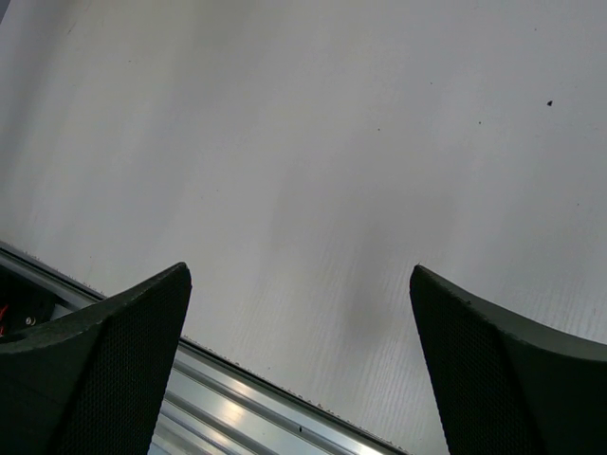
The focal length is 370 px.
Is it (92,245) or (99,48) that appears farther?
(99,48)

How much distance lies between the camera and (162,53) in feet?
1.479

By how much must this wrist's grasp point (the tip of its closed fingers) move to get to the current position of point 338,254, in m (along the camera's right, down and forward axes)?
(0.031, 0.006, 0.169)

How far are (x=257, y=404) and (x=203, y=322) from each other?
0.091 metres

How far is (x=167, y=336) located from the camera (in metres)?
0.126

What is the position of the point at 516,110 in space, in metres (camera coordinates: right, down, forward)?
(0.165, -0.091, 0.288)

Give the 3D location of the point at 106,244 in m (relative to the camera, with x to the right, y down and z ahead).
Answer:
(-0.227, 0.020, 0.423)

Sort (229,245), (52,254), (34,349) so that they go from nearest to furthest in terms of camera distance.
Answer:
(34,349)
(229,245)
(52,254)

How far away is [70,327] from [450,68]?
0.331 meters

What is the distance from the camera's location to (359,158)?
1.078ft

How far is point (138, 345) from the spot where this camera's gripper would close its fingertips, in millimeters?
64

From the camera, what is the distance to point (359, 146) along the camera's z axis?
33.1 cm

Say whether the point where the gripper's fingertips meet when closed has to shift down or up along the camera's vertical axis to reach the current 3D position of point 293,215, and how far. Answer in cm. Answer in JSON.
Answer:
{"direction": "up", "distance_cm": 2.8}

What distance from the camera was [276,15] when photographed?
0.396 meters

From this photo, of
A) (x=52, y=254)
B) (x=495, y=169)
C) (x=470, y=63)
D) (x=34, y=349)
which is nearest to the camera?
(x=34, y=349)

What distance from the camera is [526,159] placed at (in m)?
0.278

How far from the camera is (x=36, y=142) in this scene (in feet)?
1.674

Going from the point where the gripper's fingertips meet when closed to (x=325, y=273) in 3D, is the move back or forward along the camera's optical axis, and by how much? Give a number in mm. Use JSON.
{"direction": "forward", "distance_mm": 170}

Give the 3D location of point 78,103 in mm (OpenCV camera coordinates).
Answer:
(-304, -166, 493)

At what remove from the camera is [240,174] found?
37.2cm

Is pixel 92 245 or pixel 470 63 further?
pixel 92 245

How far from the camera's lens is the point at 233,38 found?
0.412 meters

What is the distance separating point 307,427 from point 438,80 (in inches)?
12.21

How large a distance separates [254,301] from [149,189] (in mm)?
186

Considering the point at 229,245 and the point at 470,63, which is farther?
the point at 229,245

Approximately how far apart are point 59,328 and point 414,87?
0.318 metres

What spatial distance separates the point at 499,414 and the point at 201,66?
0.440 meters
